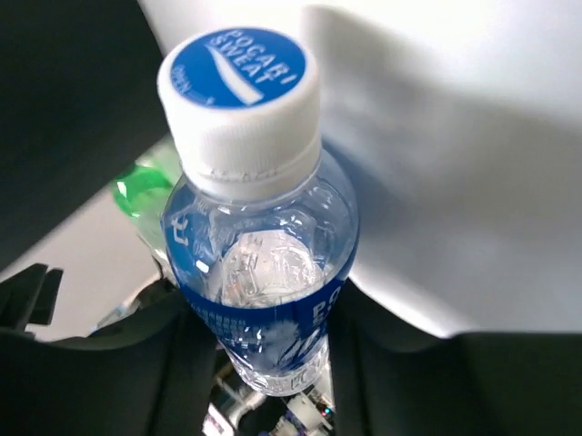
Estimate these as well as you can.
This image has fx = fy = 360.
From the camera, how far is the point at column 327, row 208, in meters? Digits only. 0.08
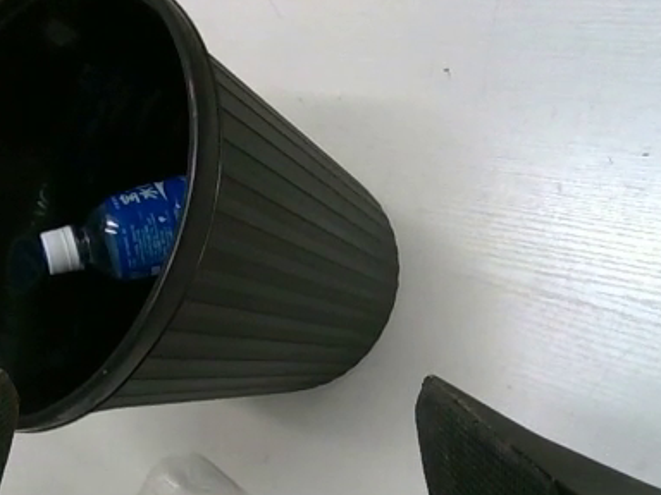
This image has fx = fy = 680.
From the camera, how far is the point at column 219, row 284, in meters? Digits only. 0.29
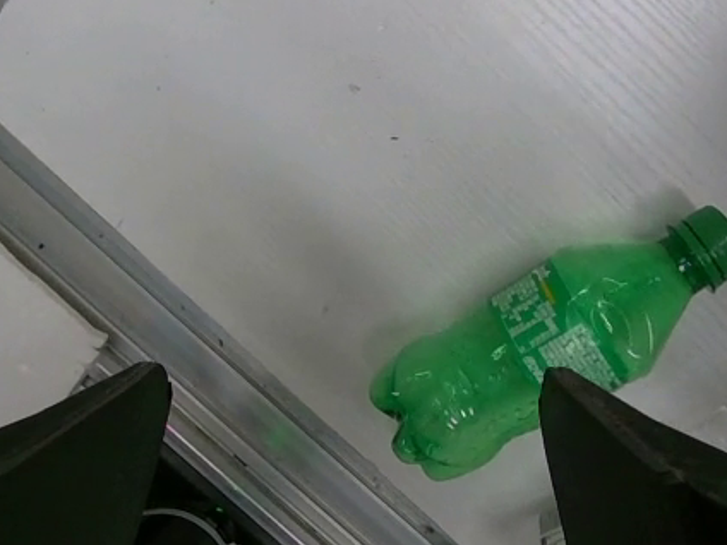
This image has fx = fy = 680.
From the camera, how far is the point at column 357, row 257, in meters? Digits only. 0.32
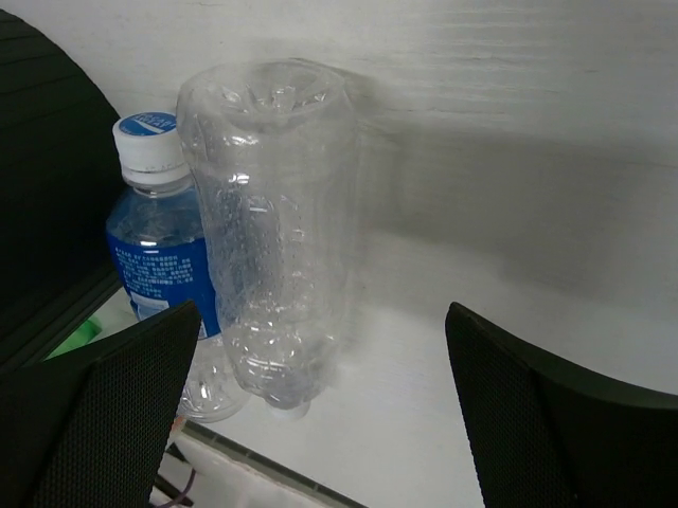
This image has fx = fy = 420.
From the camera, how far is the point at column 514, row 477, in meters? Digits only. 0.09
